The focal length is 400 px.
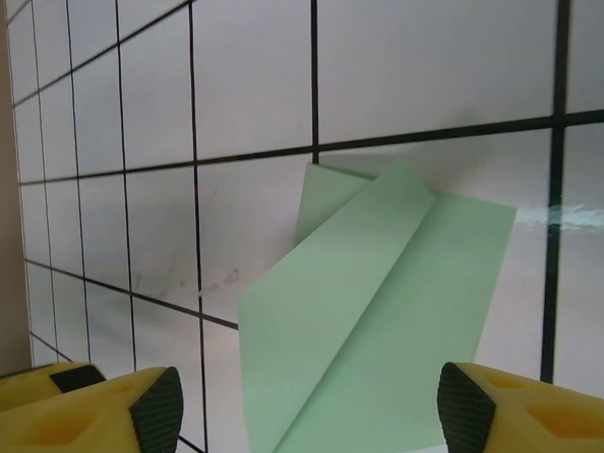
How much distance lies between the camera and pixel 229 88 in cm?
23.2

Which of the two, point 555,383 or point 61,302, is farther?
point 61,302

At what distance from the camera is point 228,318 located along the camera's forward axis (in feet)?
0.808

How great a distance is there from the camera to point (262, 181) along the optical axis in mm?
218

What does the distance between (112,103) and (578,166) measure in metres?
0.330

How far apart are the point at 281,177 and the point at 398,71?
77mm

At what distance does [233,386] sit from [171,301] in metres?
0.081

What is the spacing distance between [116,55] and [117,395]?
0.322 metres

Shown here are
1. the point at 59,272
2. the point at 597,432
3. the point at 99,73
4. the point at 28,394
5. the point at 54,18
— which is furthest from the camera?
the point at 59,272

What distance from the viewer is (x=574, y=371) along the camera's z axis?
0.127m

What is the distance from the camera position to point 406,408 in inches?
6.62

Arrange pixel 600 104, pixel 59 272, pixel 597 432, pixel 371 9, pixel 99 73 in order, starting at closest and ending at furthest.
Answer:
pixel 597 432
pixel 600 104
pixel 371 9
pixel 99 73
pixel 59 272

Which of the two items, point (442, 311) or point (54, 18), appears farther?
point (54, 18)

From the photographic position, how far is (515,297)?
13.8cm

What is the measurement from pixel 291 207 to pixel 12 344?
0.634m

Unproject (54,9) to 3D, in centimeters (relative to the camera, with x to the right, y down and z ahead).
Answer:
(-24.8, -21.7, 40.4)

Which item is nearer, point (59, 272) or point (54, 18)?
point (54, 18)

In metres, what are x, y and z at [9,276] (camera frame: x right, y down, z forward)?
(-0.447, 0.077, 0.605)

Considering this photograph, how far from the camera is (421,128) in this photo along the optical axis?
15.7cm

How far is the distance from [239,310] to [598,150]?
0.508 ft

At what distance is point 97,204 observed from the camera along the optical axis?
36.6 cm

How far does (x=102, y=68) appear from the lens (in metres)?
0.341

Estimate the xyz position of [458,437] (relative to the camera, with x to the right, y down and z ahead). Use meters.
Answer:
(0.032, 0.044, 0.081)
